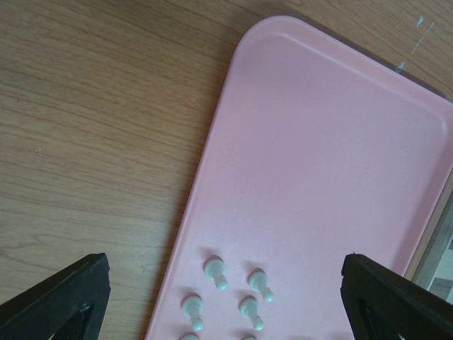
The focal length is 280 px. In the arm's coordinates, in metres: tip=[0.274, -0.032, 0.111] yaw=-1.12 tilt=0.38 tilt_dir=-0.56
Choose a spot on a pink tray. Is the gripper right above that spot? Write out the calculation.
Pink tray: pixel (326, 163)
Spot straight below the gripper: (179, 189)
Error right in the image ≈ 0.114 m
Error up in the image ≈ 0.011 m
Image right, in the arm's axes = (cos(yaw), sin(yaw)) = (cos(-1.12), sin(-1.12)) = (0.436, -0.900)
Image up, in the arm's axes = (-sin(yaw), cos(yaw)) = (0.900, 0.436)
Move = error right × image right + error up × image up = 0.114 × (0.436, -0.900) + 0.011 × (0.900, 0.436) = (0.060, -0.098) m
Target = tip + move = (0.274, -0.032) + (0.060, -0.098) = (0.334, -0.130) m
Length of the move = √(0.060² + (-0.098)²) = 0.115 m
Lined up (within 0.02 m)? 0.115 ≥ 0.02, so no
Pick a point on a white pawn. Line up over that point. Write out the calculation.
White pawn: pixel (249, 306)
Spot straight below the gripper: (179, 189)
Error right in the image ≈ 0.050 m
Error up in the image ≈ -0.100 m
Image right, in the arm's axes = (cos(yaw), sin(yaw)) = (cos(-1.12), sin(-1.12)) = (0.436, -0.900)
Image up, in the arm's axes = (-sin(yaw), cos(yaw)) = (0.900, 0.436)
Move = error right × image right + error up × image up = 0.050 × (0.436, -0.900) + (-0.100) × (0.900, 0.436) = (-0.068, -0.089) m
Target = tip + move = (0.274, -0.032) + (-0.068, -0.089) = (0.206, -0.121) m
Length of the move = √((-0.068)² + (-0.089)²) = 0.112 m
Lined up to begin with (within 0.02 m)? 0.112 ≥ 0.02, so no
